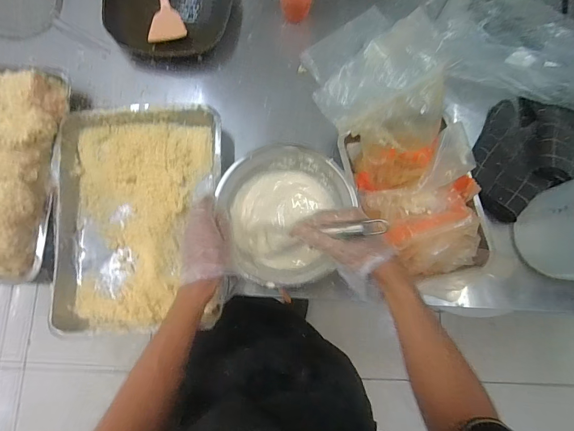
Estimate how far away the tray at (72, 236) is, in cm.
57.5
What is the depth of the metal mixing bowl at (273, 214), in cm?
56.7
